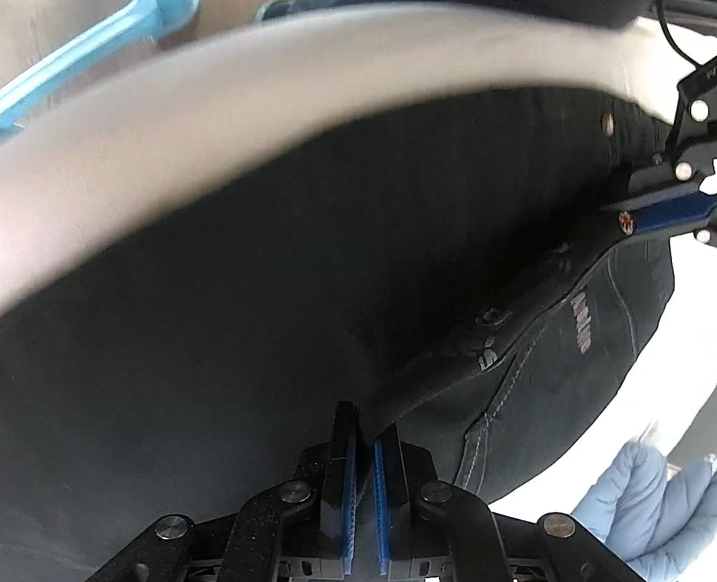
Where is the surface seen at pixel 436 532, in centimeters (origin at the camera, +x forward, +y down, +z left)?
(6.4, 4.5, -1.4)

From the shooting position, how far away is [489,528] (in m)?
0.059

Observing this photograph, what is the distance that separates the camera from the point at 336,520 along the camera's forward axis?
0.067 m

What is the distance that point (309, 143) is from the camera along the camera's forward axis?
10.1 centimetres

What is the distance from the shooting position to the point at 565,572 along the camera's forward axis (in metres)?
0.046

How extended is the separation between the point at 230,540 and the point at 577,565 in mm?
60

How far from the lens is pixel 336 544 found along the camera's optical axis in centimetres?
6.3

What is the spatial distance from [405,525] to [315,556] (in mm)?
18

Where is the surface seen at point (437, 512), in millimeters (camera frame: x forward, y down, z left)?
(66, 41, -15)

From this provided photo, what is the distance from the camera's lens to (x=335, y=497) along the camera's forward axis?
0.072 m

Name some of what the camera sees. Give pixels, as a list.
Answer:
- pants (149,348)

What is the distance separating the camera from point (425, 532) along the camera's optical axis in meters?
0.065

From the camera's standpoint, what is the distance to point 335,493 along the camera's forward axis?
73mm
